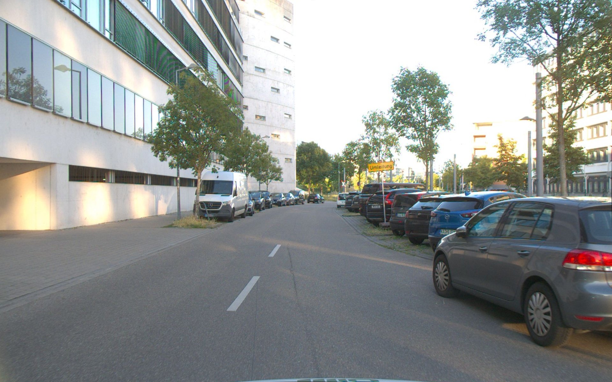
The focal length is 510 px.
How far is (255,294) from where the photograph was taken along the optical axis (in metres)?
7.73

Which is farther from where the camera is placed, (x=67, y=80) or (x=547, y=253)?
(x=67, y=80)

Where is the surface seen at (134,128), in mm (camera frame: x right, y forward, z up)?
(-9040, 26294, 2919)

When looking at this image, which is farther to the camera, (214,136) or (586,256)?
(214,136)

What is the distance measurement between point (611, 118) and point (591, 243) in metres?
72.2

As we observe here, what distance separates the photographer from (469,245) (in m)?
7.02

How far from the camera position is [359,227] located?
23787 mm

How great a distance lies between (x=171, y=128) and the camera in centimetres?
2236

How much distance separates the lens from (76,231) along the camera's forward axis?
18.6 meters

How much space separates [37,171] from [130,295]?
13.3 meters

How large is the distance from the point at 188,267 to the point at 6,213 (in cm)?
1175

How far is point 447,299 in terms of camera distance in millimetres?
7557

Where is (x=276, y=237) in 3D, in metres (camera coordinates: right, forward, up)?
(-1.20, 18.09, -1.67)

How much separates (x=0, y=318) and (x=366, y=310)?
4.56 meters

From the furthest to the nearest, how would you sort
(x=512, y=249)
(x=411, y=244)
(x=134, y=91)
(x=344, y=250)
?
(x=134, y=91)
(x=411, y=244)
(x=344, y=250)
(x=512, y=249)

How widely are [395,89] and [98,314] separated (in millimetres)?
17251

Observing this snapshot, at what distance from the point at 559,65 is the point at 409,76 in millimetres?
11197

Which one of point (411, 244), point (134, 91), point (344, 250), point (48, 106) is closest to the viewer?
point (344, 250)

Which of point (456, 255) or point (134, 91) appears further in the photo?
point (134, 91)

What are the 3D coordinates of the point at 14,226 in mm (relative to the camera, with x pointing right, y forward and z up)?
(-10728, 18631, -1347)

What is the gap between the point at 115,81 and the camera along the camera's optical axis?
23808mm

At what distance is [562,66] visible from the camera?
1200cm

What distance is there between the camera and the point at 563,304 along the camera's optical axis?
4.95 m
